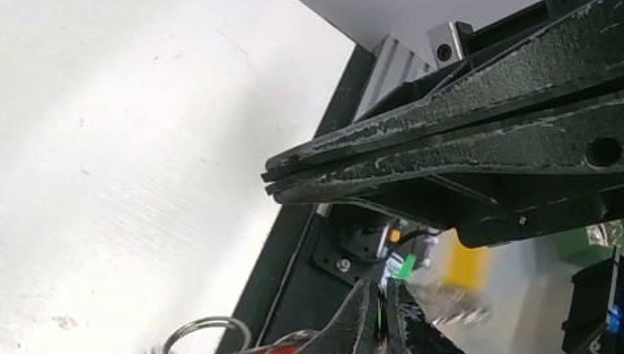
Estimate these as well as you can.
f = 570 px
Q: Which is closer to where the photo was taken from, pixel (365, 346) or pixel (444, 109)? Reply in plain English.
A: The nearer to the camera, of pixel (365, 346) and pixel (444, 109), is pixel (365, 346).
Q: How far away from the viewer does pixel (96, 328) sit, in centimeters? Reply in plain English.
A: The z-distance from the camera to pixel (96, 328) is 46.5 cm.
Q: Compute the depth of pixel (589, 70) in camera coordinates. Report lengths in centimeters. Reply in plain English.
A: In this image, the depth of pixel (589, 70) is roughly 13.6 cm.
